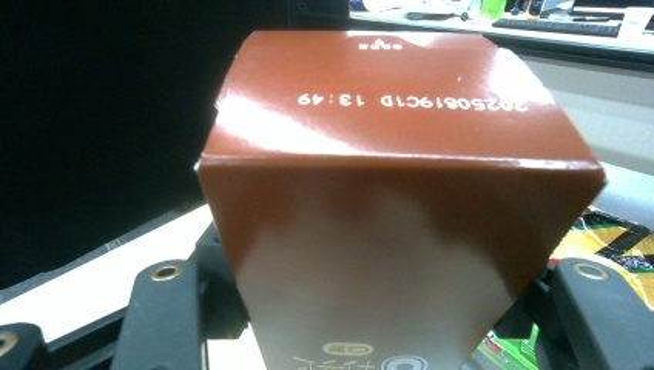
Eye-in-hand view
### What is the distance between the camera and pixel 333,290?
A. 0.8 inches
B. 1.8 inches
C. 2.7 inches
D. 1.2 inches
C

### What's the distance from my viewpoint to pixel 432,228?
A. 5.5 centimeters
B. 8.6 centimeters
A

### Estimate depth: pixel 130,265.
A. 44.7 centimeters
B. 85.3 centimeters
A

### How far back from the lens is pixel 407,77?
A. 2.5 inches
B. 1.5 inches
A

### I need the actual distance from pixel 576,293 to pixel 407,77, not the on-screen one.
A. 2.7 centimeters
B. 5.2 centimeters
B

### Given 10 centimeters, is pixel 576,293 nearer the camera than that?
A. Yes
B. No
A

